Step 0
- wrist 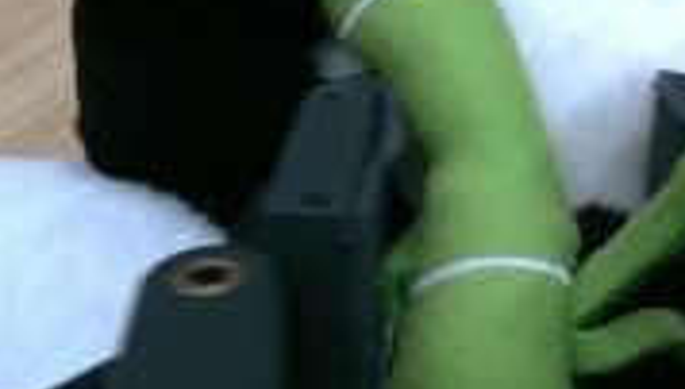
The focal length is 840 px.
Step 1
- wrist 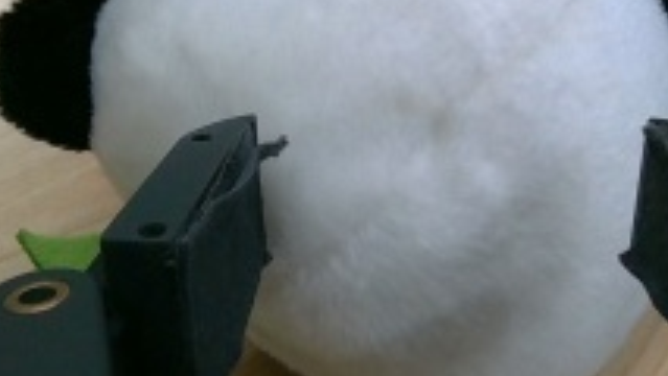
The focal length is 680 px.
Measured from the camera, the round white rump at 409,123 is 11.8 centimeters away.
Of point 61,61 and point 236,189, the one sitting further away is point 61,61.
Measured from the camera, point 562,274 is 12.9 centimeters away.
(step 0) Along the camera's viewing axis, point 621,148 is 11.4 centimeters out.
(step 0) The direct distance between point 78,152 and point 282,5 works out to 10.3 centimeters.
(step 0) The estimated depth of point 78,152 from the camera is 21.1 centimeters.
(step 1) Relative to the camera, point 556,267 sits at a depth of 12.8 centimeters.
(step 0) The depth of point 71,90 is 21.8 centimeters.
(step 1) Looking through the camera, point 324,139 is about 12.0 centimeters away.
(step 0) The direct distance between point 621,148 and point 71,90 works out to 15.0 centimeters.
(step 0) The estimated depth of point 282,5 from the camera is 12.6 centimeters.
